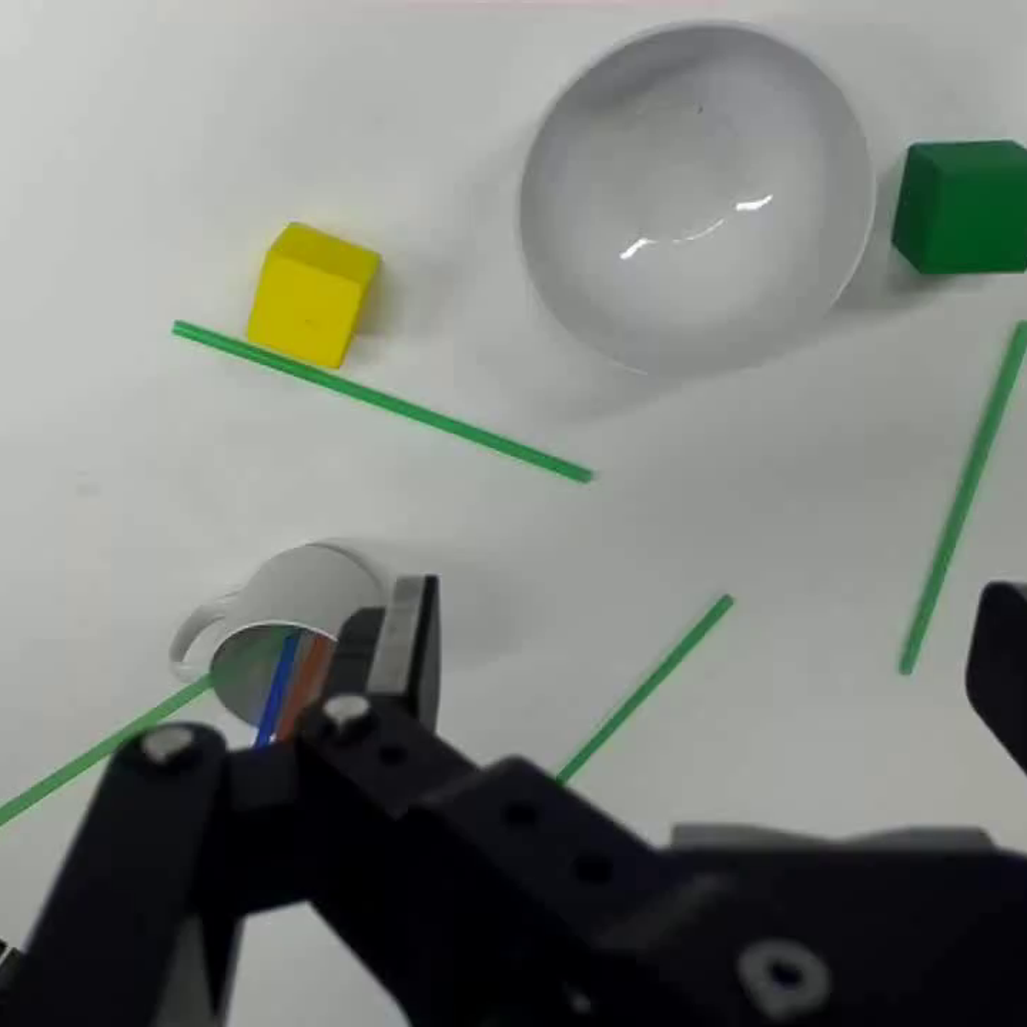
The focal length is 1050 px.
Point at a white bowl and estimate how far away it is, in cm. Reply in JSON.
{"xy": [702, 198], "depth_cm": 49.8}
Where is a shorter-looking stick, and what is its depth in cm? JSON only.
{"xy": [642, 689], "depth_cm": 68.0}
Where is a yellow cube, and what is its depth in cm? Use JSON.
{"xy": [307, 305], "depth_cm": 49.3}
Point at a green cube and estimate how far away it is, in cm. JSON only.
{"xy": [972, 208], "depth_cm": 46.1}
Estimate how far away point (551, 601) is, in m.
0.645
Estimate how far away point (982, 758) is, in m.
0.703
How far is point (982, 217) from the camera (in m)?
0.462
